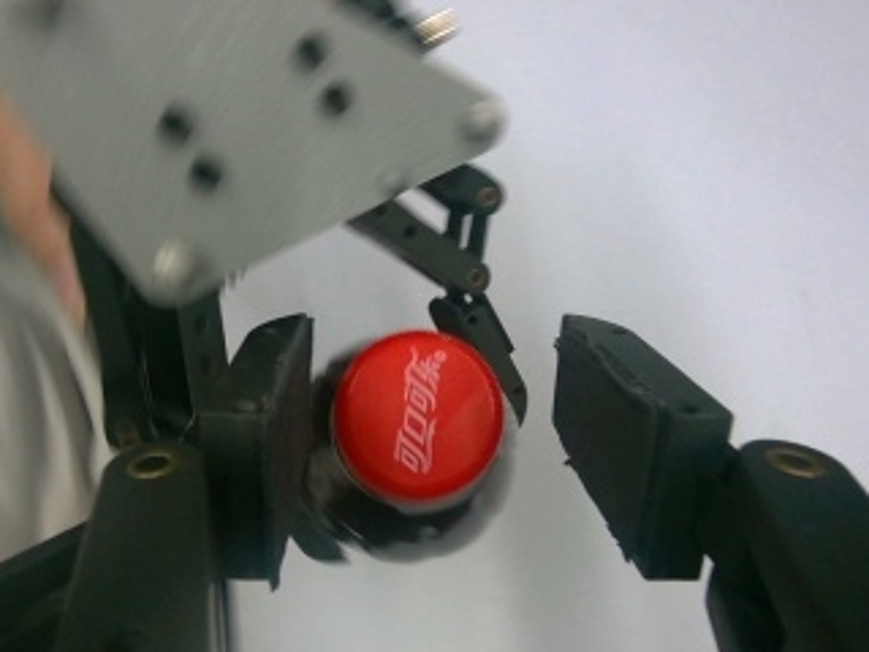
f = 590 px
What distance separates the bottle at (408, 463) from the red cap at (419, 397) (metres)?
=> about 0.011 meters
